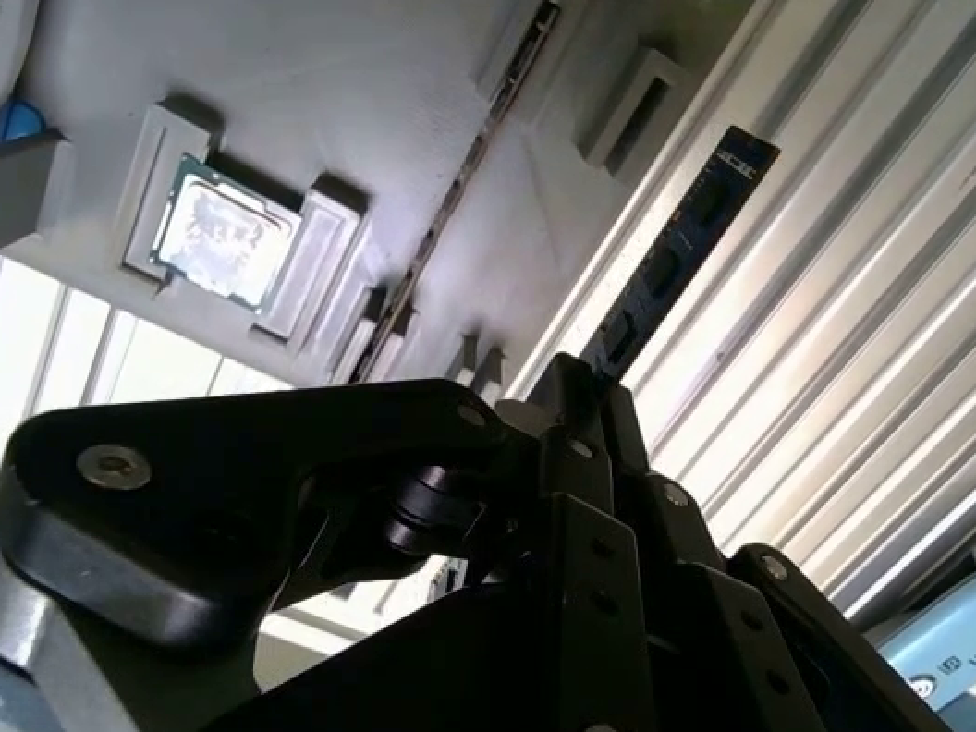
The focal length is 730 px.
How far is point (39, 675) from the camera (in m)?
0.071
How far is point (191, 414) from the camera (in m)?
0.083
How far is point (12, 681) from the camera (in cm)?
7.5
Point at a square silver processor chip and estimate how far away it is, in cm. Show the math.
Position in the image: (226, 237)
Endpoints: (198, 283), (245, 189)
Span in the image = √((245 − 198)² + (283 − 189)²) = 105 px
Real span ≈ 3.4 cm
Depth = focal length × real span / span in the image = 730 × 3.4 / 105 = 23.6 cm
